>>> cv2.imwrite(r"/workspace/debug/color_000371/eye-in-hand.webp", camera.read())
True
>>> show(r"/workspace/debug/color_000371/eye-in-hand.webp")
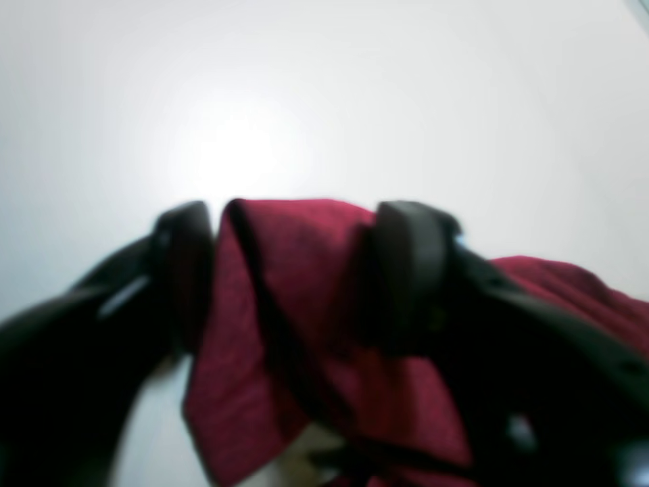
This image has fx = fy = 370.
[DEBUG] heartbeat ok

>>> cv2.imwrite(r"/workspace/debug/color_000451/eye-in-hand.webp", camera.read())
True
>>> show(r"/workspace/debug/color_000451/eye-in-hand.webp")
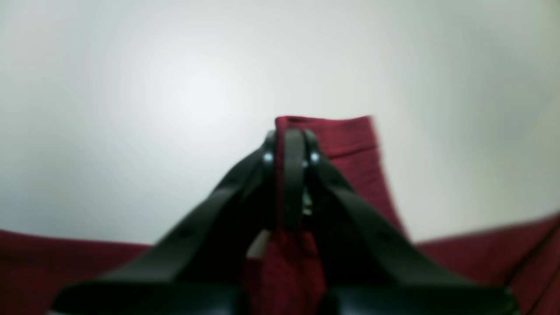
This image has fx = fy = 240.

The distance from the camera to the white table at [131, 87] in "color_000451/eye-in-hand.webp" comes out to 133 mm.
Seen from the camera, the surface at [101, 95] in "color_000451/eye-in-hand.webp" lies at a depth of 129 mm.
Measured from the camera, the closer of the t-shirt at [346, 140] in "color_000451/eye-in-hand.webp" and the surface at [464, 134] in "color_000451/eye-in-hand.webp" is the t-shirt at [346, 140] in "color_000451/eye-in-hand.webp".
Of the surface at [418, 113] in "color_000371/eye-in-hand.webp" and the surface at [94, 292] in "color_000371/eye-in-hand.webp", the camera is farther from the surface at [418, 113] in "color_000371/eye-in-hand.webp".
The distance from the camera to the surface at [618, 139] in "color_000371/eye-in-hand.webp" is 290 mm.
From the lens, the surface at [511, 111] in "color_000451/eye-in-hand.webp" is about 216 mm away.
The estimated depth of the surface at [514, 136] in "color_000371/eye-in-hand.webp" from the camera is 222 mm.
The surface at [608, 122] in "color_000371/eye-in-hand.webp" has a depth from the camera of 289 mm.
